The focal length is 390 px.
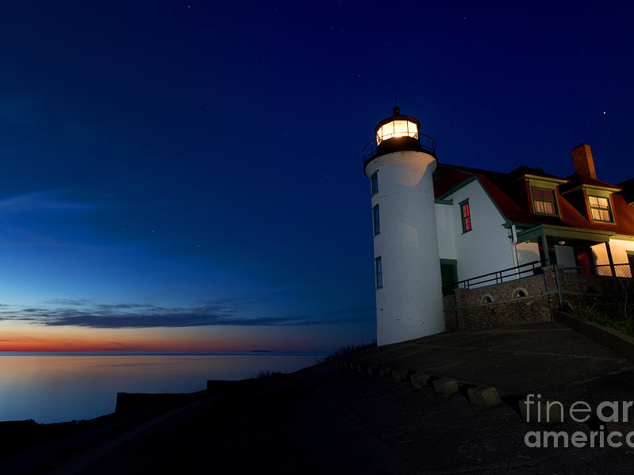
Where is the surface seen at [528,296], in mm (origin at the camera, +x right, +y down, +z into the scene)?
(8525, 2398, 15977)

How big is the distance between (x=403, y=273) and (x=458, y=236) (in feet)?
13.9

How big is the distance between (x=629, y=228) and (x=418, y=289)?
1265cm

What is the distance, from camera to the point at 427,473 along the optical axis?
4.37 m

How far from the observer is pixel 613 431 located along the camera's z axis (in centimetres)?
429

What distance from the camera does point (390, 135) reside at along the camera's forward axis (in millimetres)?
24631

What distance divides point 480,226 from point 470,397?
53.6 feet

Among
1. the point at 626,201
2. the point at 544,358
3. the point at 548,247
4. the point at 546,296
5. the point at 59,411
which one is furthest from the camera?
the point at 59,411

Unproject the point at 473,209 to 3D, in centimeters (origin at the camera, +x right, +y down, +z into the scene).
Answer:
(858, -152, 2166)

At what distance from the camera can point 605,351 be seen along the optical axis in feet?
28.4

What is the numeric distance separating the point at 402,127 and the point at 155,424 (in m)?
20.5

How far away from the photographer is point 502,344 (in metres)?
11.8

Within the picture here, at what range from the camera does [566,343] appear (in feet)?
33.0

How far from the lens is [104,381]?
64096 millimetres

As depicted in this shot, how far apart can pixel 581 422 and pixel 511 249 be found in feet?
50.4

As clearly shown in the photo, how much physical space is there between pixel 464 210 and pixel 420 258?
392 cm

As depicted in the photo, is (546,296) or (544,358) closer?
(544,358)

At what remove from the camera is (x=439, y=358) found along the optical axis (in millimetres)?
12165

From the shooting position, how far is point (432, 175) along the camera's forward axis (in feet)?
88.7

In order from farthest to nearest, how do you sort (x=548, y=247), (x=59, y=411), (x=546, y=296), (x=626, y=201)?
(x=59, y=411)
(x=626, y=201)
(x=548, y=247)
(x=546, y=296)

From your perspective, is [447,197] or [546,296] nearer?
[546,296]

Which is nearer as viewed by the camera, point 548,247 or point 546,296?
point 546,296

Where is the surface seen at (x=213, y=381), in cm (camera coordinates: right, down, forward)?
(-604, 841, 2294)
